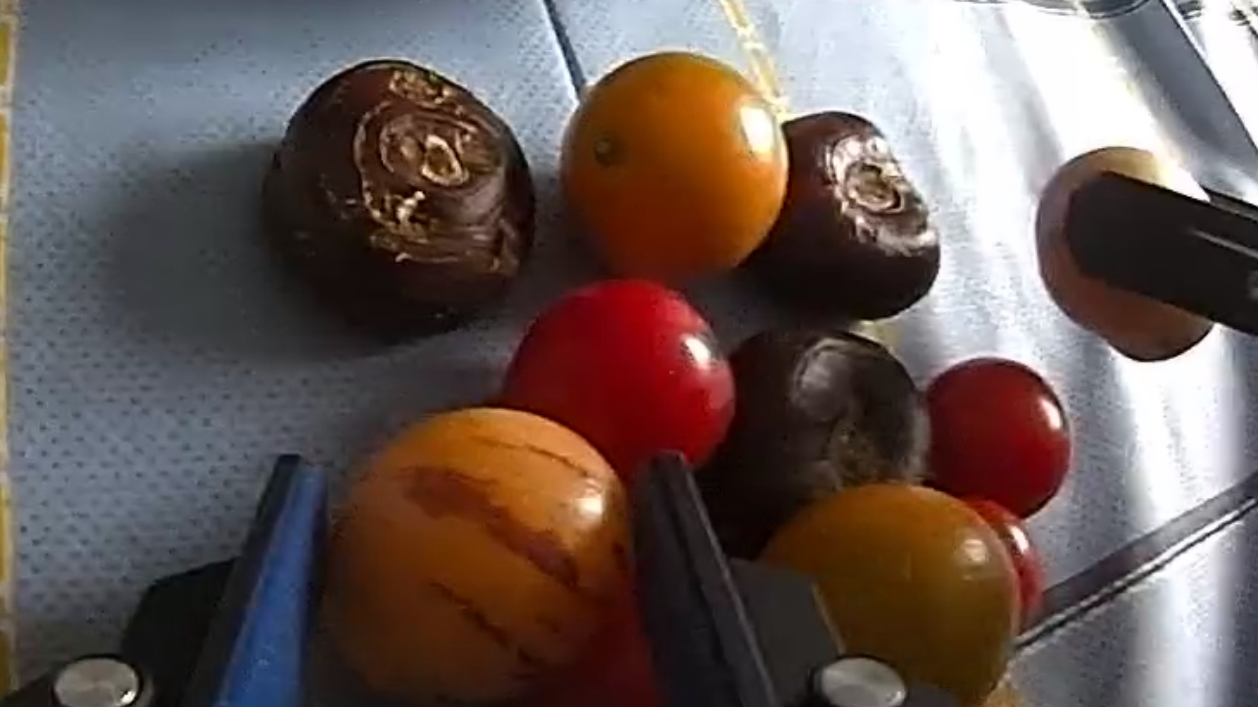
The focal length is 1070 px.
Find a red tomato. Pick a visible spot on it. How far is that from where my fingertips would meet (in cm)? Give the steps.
Where the fingertips would meet: pixel (473, 505), depth ≈ 13.1 cm
Red tomato: pixel (620, 364), depth ≈ 14.1 cm
Forward = object depth - fingertip depth = 14.1 - 13.1 = 1.0 cm
Right of the fingertips ≈ 2.0 cm
Down from the fingertips ≈ -1.6 cm
Total distance = √(forward² + right² + down²) = √(1.0² + 2.0² + (-1.6)²) = 2.7 cm
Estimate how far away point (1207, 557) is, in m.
0.19
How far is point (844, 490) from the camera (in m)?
0.14
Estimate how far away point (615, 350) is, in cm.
14.2
